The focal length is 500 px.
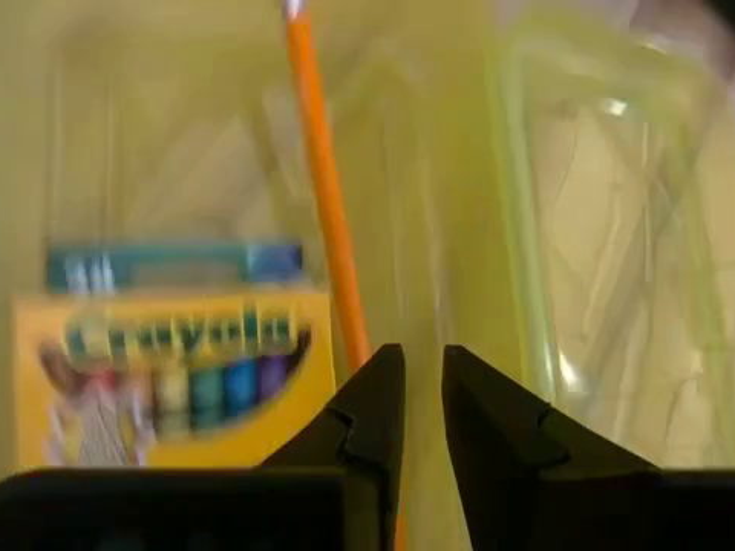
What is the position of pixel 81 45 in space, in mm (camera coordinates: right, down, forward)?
(-85, -69, 149)

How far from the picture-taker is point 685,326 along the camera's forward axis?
0.208 metres

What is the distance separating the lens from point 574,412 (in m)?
0.181

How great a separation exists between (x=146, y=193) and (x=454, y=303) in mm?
101

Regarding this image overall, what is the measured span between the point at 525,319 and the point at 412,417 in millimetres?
46

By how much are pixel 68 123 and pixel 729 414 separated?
0.885 feet

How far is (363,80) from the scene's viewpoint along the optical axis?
0.175 meters

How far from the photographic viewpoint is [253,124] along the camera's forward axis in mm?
162

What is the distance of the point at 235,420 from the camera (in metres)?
0.117

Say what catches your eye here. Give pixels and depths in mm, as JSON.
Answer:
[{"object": "crayon box", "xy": [170, 375], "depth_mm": 114}, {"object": "orange pencil", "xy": [323, 199], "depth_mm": 162}]

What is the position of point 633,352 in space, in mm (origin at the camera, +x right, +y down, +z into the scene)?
(109, 32, 197)

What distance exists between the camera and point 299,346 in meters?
0.124

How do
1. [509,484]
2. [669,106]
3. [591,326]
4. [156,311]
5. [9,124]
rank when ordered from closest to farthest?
[509,484], [156,311], [9,124], [591,326], [669,106]

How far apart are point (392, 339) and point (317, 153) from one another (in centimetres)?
6.6

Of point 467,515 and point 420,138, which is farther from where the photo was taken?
point 420,138

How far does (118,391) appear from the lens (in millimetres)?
110

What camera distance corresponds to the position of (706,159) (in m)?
0.235

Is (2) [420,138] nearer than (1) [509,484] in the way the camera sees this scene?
No
